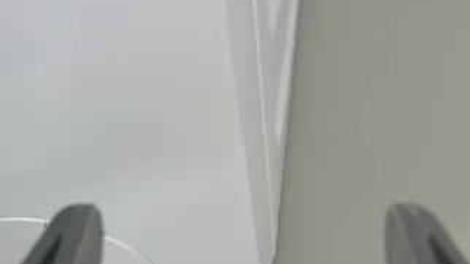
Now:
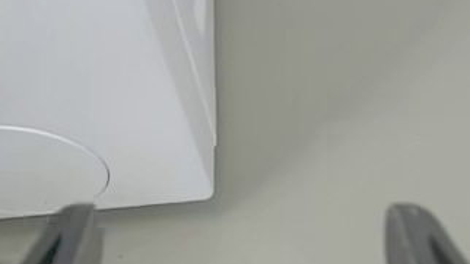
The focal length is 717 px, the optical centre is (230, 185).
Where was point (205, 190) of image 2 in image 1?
out of view
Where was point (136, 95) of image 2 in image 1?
[206, 209]
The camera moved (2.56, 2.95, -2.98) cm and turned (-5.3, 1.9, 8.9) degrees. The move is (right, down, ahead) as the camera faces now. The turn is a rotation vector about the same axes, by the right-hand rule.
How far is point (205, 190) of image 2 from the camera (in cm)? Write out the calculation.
Same point in image 1: out of view, so can't triangulate
Depth by eye: about 46.9 cm
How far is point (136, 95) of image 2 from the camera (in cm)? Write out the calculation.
Same point in image 1: (206, 209)
Lens distortion: small
Without the rotation = (206, 209) rotated by (5.3, -1.9, -8.9) degrees = (181, 148)
Parallax in y = 148 - 95 = 53 px
Pixels from centre = 148 - 185 = -37 px
Depth = (focal length * move down - pixels from centre * move ahead) / parallax = (717 * 2.95 - (-37) * (-2.98)) / 53 = (2115.15 - 110.26) / 53 = 2004.89 / 53 = 37.8 cm
